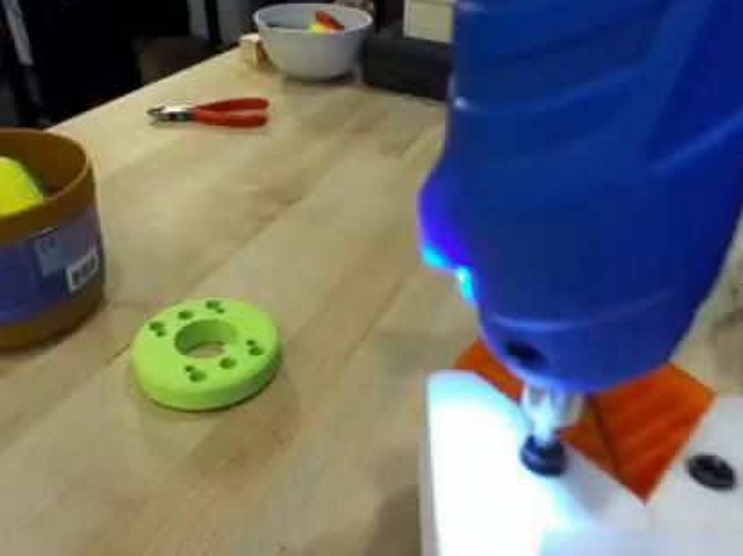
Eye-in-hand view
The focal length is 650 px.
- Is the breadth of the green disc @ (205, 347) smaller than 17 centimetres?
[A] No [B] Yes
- [B]
